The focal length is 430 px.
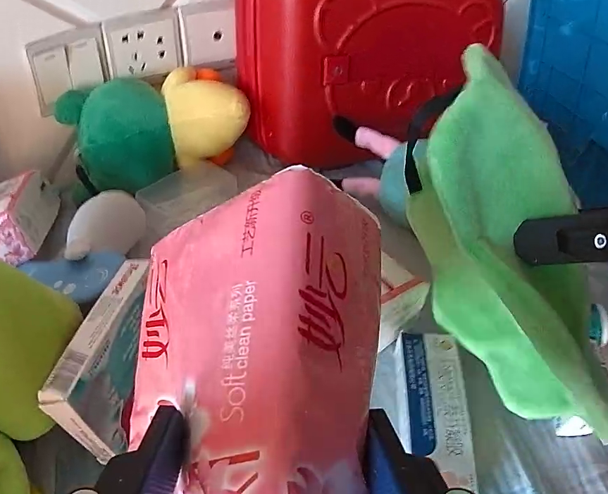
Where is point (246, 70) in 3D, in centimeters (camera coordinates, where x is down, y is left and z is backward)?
(-17.7, 5.4, -40.6)

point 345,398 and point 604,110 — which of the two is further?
point 604,110

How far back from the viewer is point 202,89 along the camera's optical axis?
38.7 centimetres

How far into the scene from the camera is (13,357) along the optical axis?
169mm

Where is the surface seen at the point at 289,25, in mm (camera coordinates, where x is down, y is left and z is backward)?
(-192, 9, -340)

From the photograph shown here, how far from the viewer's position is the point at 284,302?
0.103 m

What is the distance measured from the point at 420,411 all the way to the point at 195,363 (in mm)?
167

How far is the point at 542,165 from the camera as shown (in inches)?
6.48

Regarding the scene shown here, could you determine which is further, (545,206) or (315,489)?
(545,206)

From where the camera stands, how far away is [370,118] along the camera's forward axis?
1.364 feet

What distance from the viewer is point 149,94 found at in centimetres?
38.6

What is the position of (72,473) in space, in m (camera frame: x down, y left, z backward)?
(0.130, 0.136, -0.203)

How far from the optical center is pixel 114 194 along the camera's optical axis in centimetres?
33.2

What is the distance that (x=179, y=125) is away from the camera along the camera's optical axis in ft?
1.266

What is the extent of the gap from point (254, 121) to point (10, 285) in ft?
0.978

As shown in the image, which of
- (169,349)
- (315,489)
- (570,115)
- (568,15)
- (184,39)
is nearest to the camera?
(315,489)

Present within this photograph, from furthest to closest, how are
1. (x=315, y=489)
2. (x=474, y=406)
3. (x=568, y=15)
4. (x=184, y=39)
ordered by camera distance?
(x=184, y=39) → (x=568, y=15) → (x=474, y=406) → (x=315, y=489)

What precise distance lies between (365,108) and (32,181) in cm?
31.5

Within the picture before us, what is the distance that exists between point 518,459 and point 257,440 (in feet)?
0.715

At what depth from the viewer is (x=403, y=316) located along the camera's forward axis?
274 mm

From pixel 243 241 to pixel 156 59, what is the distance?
0.394 m

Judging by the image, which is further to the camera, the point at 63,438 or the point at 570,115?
the point at 570,115

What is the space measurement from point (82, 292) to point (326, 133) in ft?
0.869
